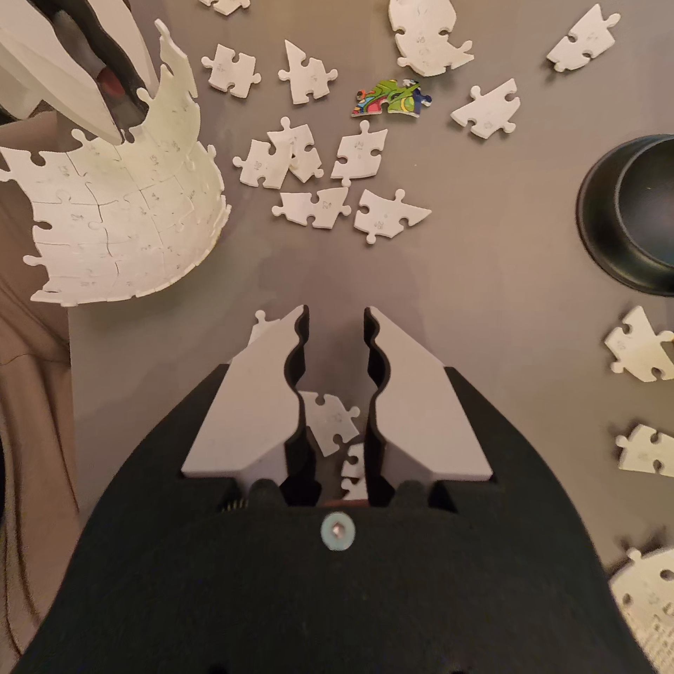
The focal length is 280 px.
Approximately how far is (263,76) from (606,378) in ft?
0.887

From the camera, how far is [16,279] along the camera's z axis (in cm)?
23.6

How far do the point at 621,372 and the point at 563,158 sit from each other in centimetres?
12.5

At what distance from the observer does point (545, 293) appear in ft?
0.517

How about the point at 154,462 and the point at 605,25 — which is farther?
the point at 605,25

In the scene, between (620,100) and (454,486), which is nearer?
(454,486)

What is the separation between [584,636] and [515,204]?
184mm

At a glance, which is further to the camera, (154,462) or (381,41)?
(381,41)

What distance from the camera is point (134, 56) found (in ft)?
0.485

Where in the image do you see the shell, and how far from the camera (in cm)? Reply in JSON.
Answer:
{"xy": [120, 218], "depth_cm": 16.0}

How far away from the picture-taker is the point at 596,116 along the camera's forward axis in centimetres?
16.4

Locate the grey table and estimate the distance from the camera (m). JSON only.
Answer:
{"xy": [474, 292], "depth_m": 0.161}

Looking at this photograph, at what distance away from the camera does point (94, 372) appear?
0.562 feet

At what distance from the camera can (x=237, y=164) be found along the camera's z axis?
6.84 inches

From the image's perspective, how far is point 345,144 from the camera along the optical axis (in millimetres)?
171

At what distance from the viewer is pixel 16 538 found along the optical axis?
0.191 meters

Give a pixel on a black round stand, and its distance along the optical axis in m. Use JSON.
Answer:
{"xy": [638, 211], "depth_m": 0.146}

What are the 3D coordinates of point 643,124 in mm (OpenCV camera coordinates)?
(175, -121, 161)

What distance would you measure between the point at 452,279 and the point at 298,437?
132 mm

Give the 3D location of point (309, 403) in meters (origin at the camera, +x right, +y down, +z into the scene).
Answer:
(-0.016, 0.038, 0.161)
